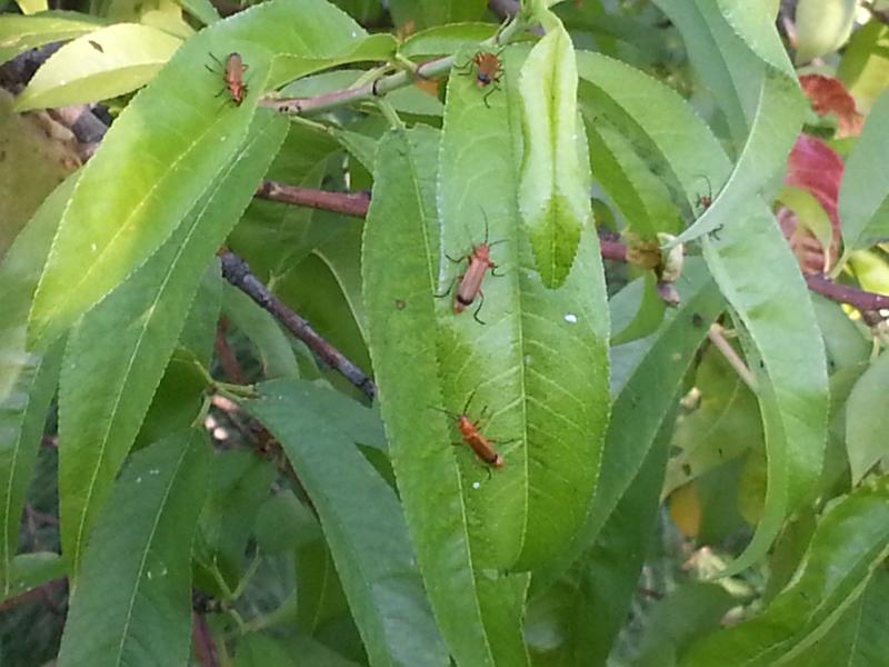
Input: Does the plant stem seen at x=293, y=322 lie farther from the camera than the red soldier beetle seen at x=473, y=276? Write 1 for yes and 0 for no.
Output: 1
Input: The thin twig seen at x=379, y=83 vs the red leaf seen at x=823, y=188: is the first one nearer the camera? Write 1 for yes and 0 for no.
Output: 1
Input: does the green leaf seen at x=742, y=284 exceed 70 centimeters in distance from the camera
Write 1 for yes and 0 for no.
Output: 0
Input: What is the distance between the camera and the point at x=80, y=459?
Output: 39.2 centimeters
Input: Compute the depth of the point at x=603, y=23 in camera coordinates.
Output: 64.3 centimeters
